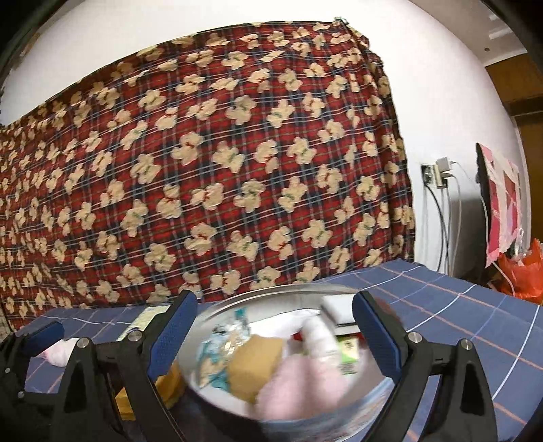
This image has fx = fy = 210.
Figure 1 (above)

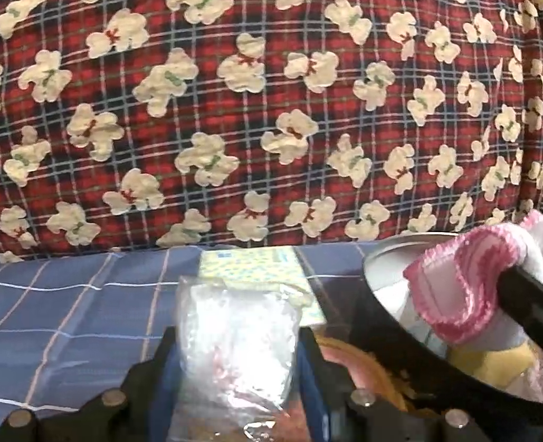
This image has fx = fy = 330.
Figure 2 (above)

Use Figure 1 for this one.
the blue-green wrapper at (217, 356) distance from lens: 0.195 metres.
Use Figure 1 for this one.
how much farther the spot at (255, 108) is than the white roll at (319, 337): 0.247 metres.
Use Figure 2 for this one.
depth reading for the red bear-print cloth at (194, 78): 0.350 metres.
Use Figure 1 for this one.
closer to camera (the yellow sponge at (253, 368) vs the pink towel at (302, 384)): The pink towel.
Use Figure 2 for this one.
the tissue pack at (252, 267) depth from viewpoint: 0.271 metres.
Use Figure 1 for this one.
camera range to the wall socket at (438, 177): 0.597 metres.
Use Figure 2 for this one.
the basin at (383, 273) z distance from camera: 0.316 metres.
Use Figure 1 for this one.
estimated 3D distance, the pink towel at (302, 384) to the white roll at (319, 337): 0.069 metres.
